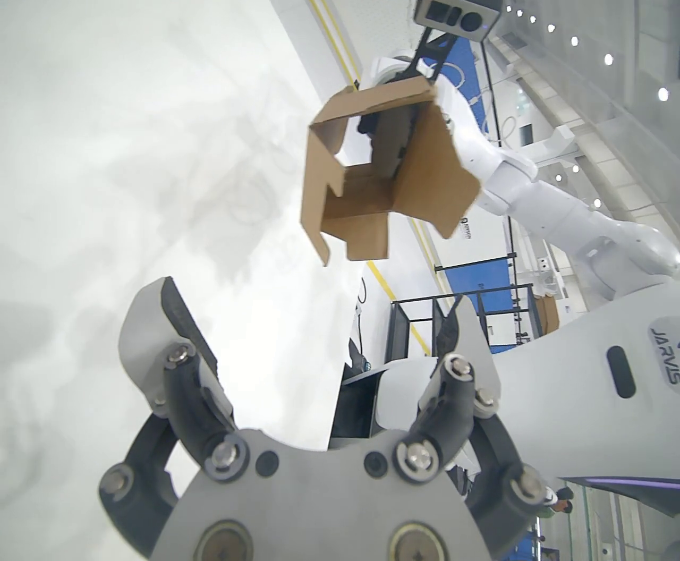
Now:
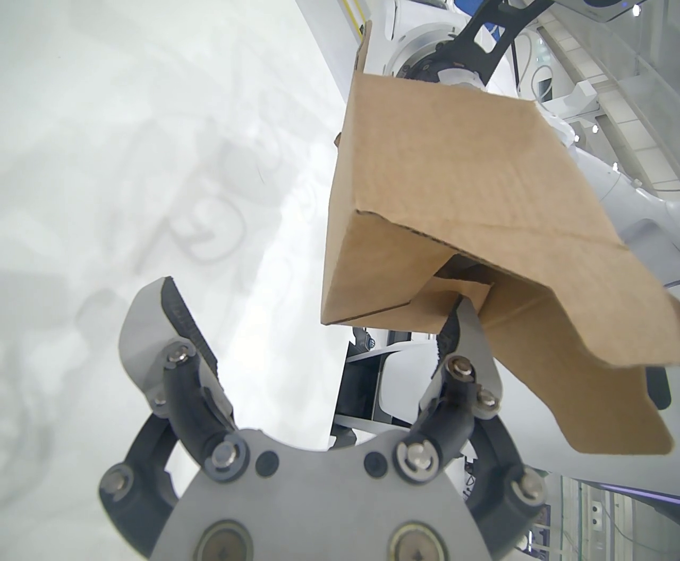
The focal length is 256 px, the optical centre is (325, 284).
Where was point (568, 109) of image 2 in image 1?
[548, 151]
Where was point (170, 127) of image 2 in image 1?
[207, 161]
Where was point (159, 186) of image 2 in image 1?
[197, 205]
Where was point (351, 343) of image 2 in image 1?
[348, 365]
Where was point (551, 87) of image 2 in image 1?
[531, 132]
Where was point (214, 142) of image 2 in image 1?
[239, 174]
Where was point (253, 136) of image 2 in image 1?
[268, 171]
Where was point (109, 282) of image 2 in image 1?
[157, 275]
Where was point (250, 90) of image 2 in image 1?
[267, 135]
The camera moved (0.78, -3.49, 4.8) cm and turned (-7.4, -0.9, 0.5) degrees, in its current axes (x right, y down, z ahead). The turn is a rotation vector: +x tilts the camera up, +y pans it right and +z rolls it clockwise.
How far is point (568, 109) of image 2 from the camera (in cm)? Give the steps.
In image 1: (548, 151)
Lens distortion: too large to triangulate
Estimated depth ≈ 379.2 cm
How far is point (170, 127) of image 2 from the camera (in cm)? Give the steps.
In image 1: (207, 161)
Lens distortion: too large to triangulate
Estimated depth ≈ 22.5 cm
